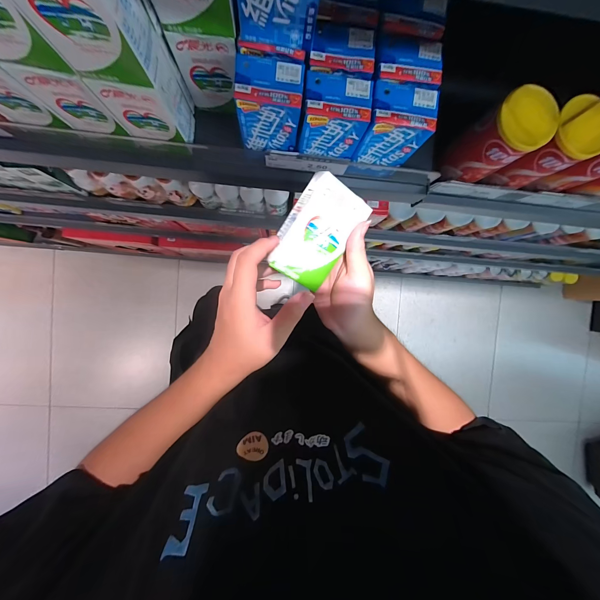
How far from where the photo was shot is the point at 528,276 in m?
1.290

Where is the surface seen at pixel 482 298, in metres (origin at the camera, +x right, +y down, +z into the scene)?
(1.094, -0.007, 1.593)

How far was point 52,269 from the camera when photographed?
1415mm

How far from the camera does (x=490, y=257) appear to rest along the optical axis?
3.279ft

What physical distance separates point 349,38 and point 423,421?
420 millimetres

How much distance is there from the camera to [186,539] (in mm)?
160

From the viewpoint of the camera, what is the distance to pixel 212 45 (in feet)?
0.826

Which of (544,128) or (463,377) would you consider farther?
(463,377)

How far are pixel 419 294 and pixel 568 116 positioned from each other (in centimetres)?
134.8

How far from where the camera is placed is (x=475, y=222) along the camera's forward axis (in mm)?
602

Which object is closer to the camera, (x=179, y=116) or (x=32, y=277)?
(x=179, y=116)

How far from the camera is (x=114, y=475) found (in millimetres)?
282

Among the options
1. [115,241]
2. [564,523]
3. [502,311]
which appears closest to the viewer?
[564,523]

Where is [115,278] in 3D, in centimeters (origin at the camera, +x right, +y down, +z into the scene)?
(-103.4, -11.8, 149.1)

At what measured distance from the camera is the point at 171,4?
0.214 meters

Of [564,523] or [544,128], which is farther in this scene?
[544,128]

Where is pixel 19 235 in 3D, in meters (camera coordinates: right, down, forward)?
(-1.277, -0.294, 1.212)

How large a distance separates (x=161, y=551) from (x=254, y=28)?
0.390 m

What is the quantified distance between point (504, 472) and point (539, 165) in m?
0.345

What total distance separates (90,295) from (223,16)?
66.08 inches

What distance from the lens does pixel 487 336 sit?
5.344ft

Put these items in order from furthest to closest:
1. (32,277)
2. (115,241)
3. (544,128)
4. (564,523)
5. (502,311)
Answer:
(502,311)
(32,277)
(115,241)
(544,128)
(564,523)

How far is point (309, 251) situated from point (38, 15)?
252mm
